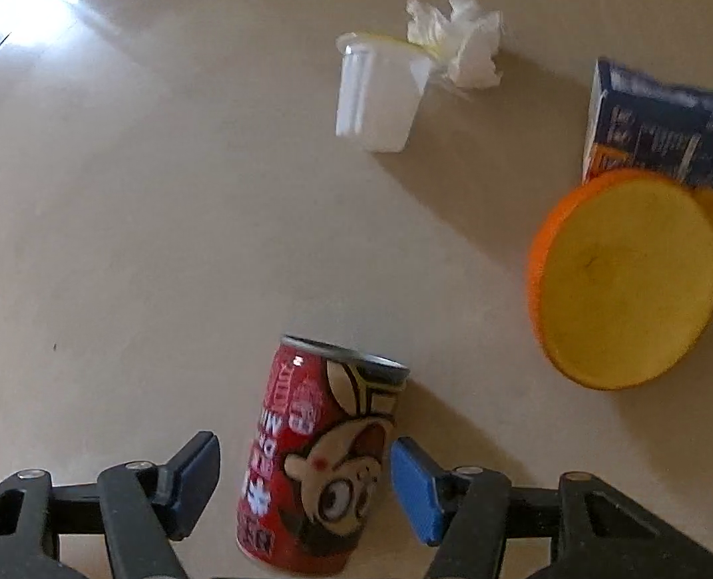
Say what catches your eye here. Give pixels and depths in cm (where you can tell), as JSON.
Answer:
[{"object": "red can", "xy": [317, 461]}, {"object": "floor", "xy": [124, 275], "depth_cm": 23.9}, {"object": "white cup", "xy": [377, 95], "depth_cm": 18.2}, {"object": "blue box", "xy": [704, 148], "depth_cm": 13.5}, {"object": "orange peel", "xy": [624, 281], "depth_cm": 14.2}]

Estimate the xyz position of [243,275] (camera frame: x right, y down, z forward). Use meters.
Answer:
(-0.052, -0.007, 0.222)

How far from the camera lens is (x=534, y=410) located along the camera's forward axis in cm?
18.5

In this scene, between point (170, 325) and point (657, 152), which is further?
point (170, 325)

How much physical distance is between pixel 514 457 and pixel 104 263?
225mm

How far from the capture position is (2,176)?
0.906 ft

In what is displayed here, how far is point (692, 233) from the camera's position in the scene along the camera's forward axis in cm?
13.2

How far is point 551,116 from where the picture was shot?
0.646 ft

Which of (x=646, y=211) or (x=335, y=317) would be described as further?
(x=335, y=317)

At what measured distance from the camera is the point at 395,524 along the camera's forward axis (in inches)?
7.44

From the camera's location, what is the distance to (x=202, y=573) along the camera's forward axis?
0.208m

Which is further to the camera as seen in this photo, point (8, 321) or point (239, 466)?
point (8, 321)

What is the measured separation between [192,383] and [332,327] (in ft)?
0.243

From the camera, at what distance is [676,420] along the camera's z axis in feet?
0.557

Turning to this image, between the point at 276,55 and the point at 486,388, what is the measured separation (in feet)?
0.623

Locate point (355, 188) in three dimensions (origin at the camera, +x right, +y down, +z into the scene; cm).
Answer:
(0.0, -4.4, 21.4)

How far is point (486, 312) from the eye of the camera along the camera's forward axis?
0.642ft

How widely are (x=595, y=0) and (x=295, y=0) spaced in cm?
15.7
